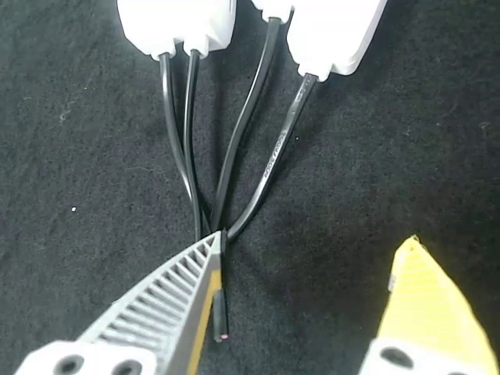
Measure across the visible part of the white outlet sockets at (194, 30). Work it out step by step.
Actual size: about 5.2 cm
Endpoints: (123, 30), (233, 30)
Apparent size = 233 - 123 = 110 px
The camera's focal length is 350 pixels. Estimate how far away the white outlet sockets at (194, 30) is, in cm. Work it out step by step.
Depth = focal length * actual size / apparent size = 350 * 5.2 / 110 = 16.5 cm
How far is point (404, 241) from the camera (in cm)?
13.3
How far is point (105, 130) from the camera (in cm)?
18.5
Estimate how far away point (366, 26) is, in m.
0.133
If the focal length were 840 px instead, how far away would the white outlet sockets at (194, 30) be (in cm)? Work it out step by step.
Depth = focal length * actual size / apparent size = 840 * 5.2 / 110 = 39.7 cm
